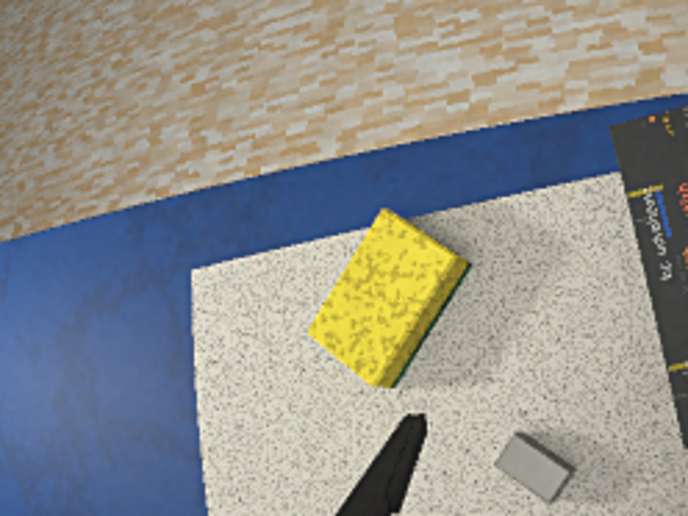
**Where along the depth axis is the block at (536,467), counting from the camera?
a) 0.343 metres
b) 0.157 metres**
a)

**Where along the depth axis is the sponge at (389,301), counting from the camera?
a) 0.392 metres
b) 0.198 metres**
a)

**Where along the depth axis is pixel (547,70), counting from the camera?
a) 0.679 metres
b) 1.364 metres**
b)

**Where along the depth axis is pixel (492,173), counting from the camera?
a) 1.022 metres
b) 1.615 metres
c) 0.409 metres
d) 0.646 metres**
c)

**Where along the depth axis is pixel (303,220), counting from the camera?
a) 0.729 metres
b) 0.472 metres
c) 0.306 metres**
b)

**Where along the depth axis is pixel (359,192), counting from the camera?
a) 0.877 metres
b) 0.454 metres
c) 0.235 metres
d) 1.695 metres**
b)

